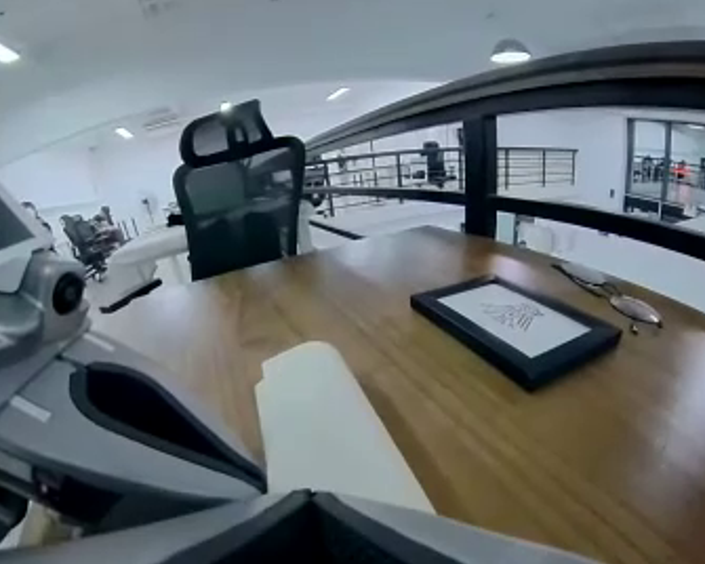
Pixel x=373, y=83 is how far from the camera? I'd say 440.9 centimetres.
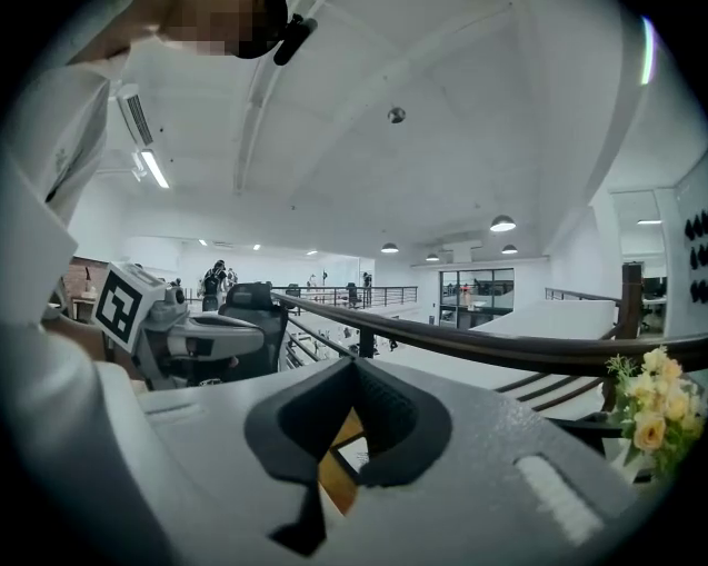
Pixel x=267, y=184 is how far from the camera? I'd say 326.7 centimetres.
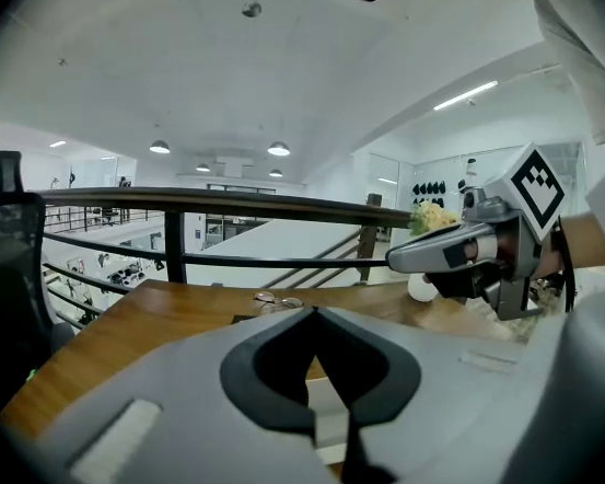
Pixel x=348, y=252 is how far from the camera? I'd say 226.6 centimetres.
